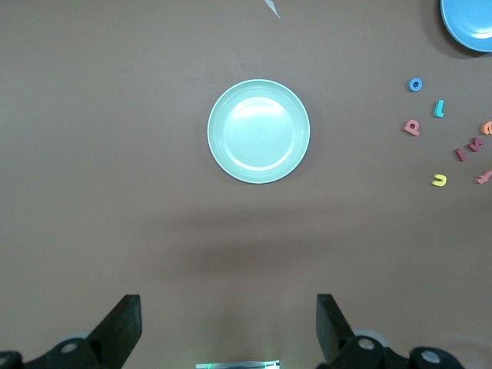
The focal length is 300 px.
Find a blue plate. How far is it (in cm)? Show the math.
Location: (258, 121)
Opposite edges: (258, 79), (258, 183)
Apparent size = 183 - 79 = 104 px
Physical size ≈ 19.8 cm
Depth = focal length × physical size / apparent size = 300 × 19.8 / 104 = 57.1 cm
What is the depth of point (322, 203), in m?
0.626
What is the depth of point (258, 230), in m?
0.633
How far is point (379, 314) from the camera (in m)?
0.672
